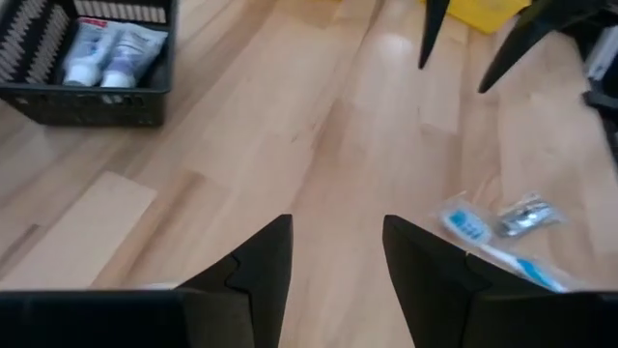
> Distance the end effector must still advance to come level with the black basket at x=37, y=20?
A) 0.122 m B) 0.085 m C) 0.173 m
C
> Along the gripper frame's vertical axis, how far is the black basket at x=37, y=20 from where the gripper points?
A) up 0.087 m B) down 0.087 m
A
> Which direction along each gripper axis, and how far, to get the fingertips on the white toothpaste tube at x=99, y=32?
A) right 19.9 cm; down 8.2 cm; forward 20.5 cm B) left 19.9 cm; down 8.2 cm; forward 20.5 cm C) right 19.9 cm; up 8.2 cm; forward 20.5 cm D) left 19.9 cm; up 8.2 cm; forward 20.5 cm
D
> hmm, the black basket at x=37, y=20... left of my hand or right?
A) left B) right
A
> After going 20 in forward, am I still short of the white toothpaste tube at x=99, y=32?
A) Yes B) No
B
